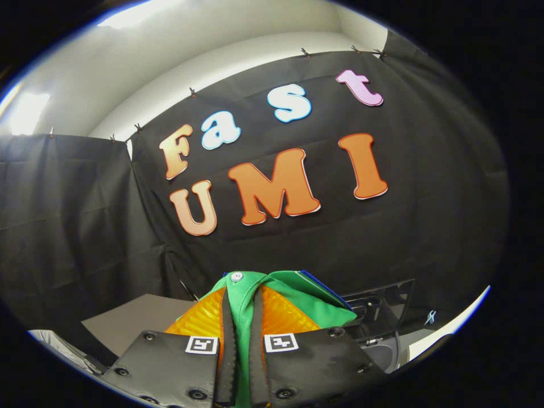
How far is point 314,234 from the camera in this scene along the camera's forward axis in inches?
31.64

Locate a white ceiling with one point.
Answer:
[191,51]

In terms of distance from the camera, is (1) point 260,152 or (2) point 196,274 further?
(2) point 196,274

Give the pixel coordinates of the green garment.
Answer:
[243, 317]

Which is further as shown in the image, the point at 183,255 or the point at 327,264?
the point at 183,255

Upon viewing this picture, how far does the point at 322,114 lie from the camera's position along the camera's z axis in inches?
28.84

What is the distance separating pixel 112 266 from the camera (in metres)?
0.65

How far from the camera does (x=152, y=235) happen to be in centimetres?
96.5

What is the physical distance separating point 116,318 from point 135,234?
701 mm

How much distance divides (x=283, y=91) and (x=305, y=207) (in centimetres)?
67.8

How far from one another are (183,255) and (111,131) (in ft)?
5.68

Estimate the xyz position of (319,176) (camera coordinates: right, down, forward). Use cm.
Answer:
(21.1, -13.6, 77.0)

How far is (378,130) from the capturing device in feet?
2.20

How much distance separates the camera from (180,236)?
101.4 cm

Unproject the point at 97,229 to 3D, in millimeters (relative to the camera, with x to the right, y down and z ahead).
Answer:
(-927, 155, 629)

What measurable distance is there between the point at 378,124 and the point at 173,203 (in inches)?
48.07

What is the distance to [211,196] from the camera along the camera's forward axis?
910 millimetres

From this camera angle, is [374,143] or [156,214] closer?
[374,143]

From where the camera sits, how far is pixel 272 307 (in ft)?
0.32
